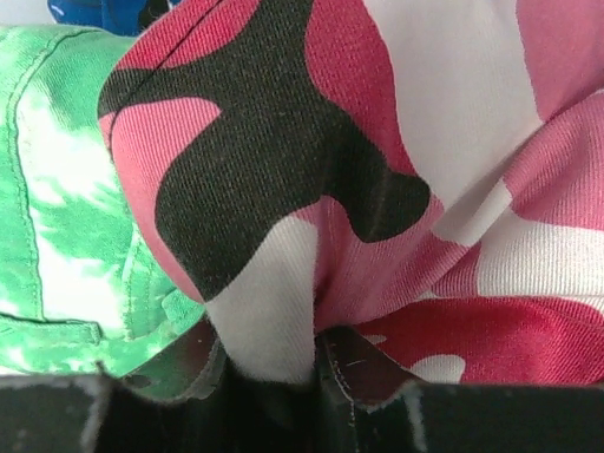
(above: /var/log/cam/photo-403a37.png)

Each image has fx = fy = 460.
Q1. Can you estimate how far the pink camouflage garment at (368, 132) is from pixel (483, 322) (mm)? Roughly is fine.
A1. 65

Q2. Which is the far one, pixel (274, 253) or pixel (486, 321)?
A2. pixel (486, 321)

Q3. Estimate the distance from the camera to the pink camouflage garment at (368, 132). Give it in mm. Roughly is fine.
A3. 93

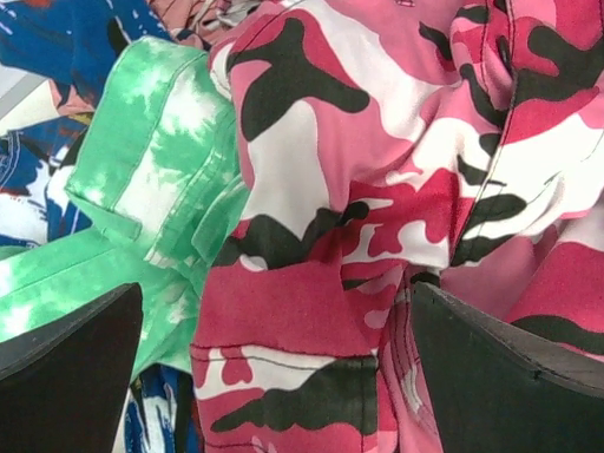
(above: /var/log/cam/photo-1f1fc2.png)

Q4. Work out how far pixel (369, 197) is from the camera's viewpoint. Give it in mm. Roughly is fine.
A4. 253

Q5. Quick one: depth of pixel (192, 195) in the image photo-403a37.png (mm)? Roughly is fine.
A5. 82

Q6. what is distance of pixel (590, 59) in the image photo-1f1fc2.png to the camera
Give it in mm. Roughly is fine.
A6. 247

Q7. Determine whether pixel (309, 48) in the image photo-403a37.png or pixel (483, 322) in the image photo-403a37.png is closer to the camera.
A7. pixel (309, 48) in the image photo-403a37.png

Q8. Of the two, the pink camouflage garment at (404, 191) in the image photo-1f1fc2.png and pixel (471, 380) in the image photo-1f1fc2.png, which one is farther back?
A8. pink camouflage garment at (404, 191) in the image photo-1f1fc2.png

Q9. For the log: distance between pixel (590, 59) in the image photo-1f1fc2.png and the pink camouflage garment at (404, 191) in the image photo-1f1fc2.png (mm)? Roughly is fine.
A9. 117

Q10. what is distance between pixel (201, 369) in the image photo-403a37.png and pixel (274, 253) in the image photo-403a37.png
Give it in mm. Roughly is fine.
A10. 24

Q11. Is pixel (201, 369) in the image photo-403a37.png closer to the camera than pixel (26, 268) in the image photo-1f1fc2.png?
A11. yep

